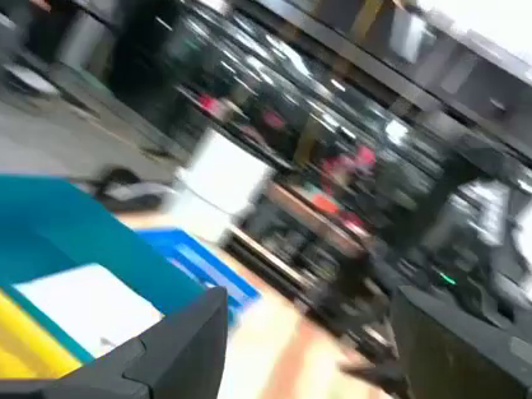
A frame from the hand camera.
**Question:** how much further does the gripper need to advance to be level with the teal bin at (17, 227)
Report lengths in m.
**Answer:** 0.304 m.

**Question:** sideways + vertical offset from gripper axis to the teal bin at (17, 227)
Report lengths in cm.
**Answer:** Left by 28.1 cm and down by 8.3 cm.

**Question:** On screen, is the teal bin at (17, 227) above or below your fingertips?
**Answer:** Above.

